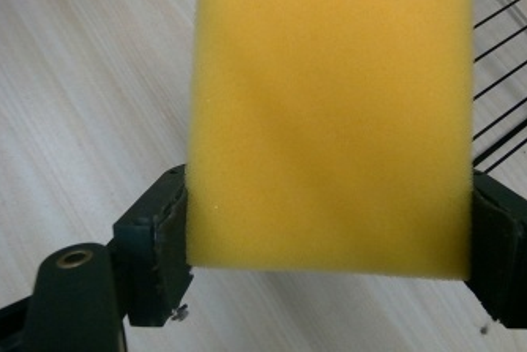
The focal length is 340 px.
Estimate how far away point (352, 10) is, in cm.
7.7
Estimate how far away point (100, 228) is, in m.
0.187
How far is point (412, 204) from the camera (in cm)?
7.6
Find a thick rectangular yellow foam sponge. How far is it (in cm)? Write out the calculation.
Location: (330, 150)
Edge pixels: (191, 125), (469, 125)
Size in the image = 469 - 191 = 278 px
True size ≈ 6.3 cm
Distance = focal length · true size / size in the image = 340 · 6.3 / 278 = 7.7 cm
